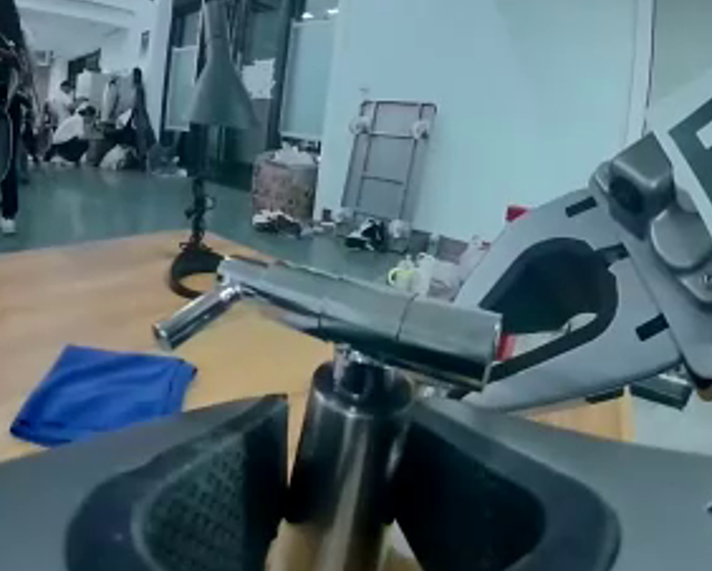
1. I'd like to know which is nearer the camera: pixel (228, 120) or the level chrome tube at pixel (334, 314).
The level chrome tube at pixel (334, 314)
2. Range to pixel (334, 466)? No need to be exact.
Around 9 cm
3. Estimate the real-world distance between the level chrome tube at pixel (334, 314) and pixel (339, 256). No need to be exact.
Around 254 cm
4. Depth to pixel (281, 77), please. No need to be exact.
Around 339 cm
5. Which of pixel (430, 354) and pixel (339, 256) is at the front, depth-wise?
Pixel (430, 354)
